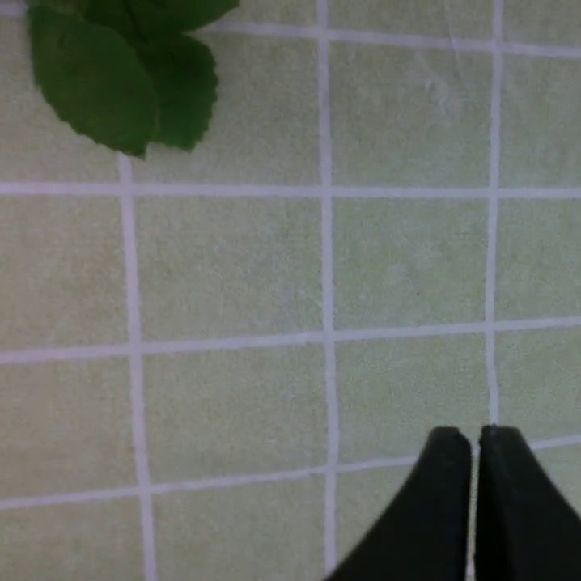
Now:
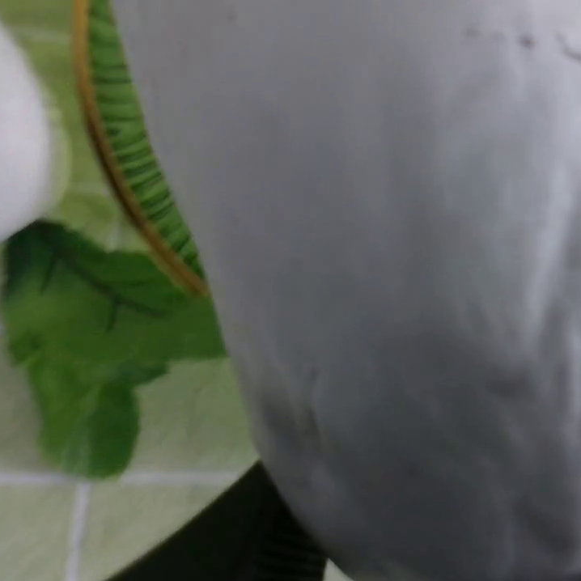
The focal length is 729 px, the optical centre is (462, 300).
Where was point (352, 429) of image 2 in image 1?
moved
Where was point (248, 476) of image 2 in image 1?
on the gripper
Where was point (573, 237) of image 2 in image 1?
out of view
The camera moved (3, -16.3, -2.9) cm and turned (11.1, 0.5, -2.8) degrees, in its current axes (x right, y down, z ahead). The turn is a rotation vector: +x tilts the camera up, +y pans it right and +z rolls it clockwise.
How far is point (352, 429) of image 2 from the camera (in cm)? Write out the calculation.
Match in image 1: it moved, so can't triangulate
Depth ≈ 7.2 cm
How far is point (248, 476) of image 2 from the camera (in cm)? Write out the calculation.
Match in image 1: it moves with the camera, so can't triangulate
Depth ≈ 9.7 cm
